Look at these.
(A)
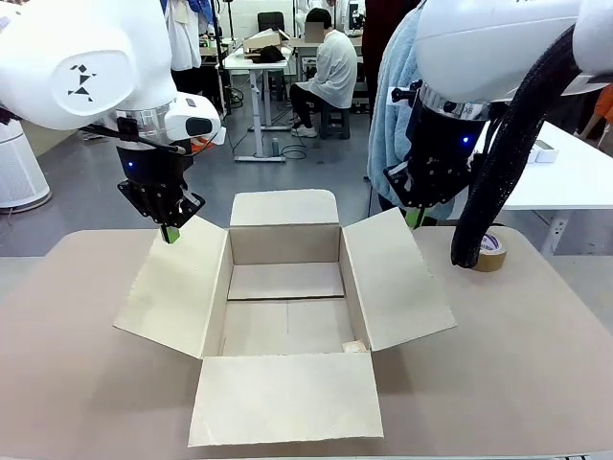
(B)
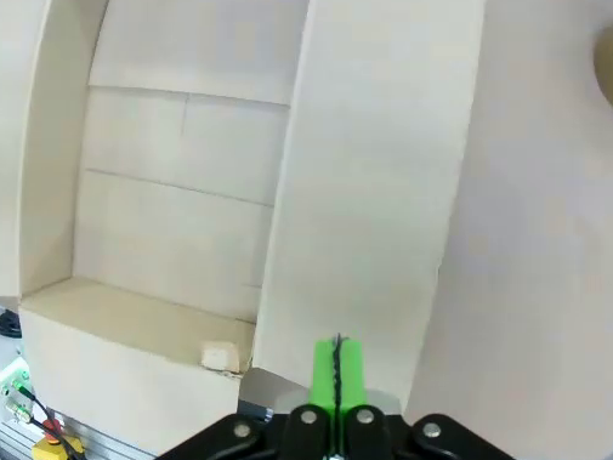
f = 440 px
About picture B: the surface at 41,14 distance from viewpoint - 0.32 m
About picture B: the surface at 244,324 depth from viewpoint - 0.43 m
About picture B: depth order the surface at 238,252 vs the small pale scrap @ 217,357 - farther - The surface at 238,252
